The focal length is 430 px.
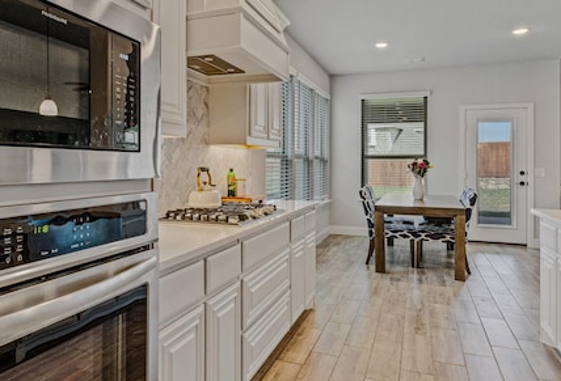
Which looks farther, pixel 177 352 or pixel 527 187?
pixel 527 187

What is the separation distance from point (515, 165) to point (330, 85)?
10.2 feet

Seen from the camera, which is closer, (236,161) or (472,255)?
(236,161)

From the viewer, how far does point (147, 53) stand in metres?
1.18

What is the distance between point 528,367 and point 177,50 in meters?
2.73

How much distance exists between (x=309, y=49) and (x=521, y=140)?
357cm

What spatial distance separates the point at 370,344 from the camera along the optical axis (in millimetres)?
3005

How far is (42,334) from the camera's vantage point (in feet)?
2.89

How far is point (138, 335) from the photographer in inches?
47.9

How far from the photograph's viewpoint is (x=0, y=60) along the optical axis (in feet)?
2.47

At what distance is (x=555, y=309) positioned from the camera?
2.86m

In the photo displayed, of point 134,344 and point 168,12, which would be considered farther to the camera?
point 168,12

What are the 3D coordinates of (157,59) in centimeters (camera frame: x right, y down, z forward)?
(-37, -39, 123)

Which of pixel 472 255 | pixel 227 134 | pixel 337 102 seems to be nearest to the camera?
pixel 227 134

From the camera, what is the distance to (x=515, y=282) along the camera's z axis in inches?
185

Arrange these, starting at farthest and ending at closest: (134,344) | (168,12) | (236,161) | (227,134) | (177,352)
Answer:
(236,161), (227,134), (168,12), (177,352), (134,344)

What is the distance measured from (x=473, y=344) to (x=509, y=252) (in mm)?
3703

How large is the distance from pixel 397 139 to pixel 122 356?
261 inches

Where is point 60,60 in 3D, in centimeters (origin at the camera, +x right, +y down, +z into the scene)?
(-48, -28, 89)

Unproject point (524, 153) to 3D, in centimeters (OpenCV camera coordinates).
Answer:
(365, -57, 673)

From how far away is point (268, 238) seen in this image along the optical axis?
243cm

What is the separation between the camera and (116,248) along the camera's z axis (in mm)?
1094

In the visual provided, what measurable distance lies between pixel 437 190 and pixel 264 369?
210 inches
